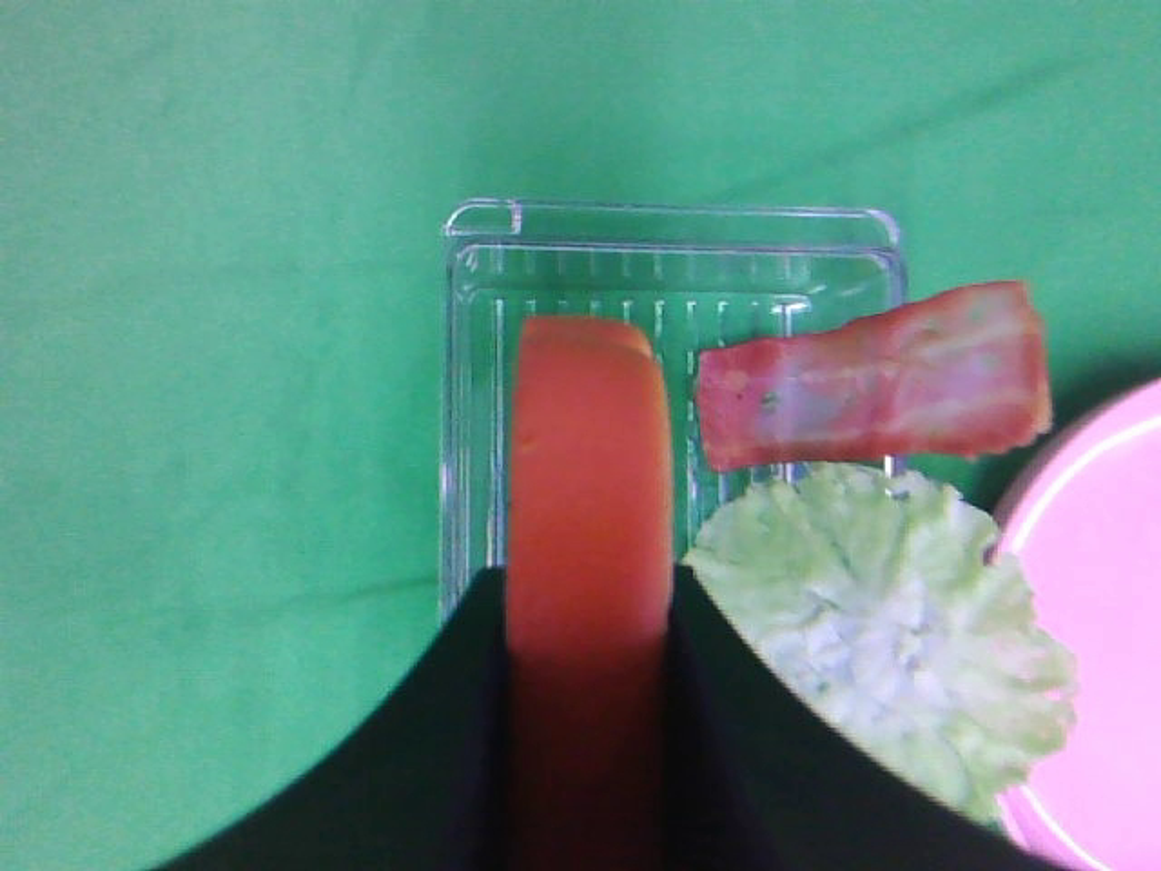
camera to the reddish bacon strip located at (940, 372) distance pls 24 centimeters.
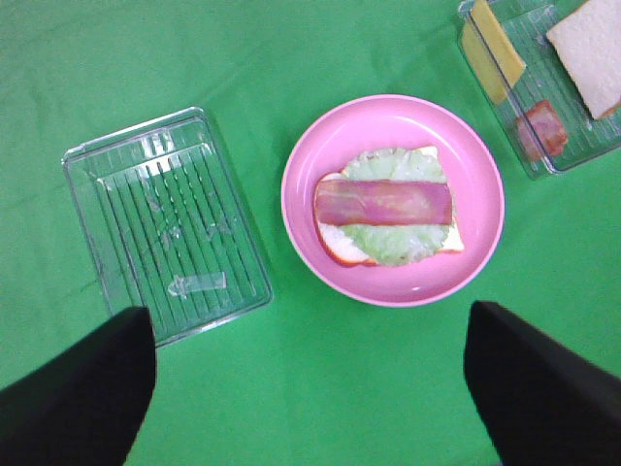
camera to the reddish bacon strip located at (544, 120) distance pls 42 centimeters.
